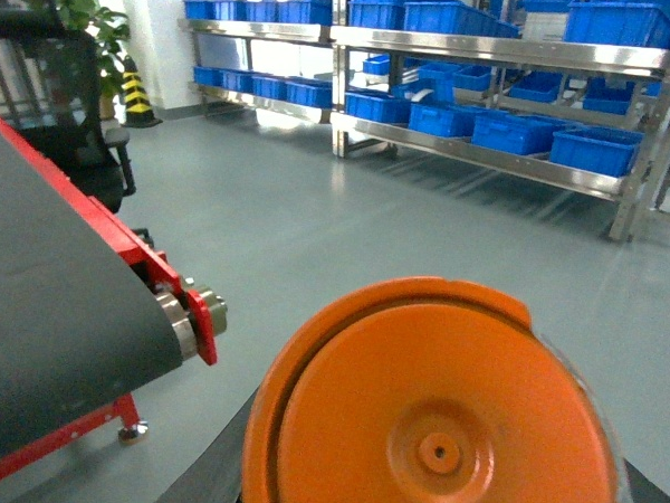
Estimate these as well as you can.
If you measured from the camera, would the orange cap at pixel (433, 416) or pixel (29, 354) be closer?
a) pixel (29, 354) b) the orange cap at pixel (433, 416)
b) the orange cap at pixel (433, 416)
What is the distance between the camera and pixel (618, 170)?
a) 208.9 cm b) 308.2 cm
a) 208.9 cm
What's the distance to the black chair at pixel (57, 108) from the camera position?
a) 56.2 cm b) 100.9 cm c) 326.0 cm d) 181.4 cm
d) 181.4 cm
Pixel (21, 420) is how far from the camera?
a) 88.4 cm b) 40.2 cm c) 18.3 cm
b) 40.2 cm
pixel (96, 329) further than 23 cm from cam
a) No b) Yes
b) Yes
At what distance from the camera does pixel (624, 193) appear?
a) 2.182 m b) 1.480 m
a) 2.182 m
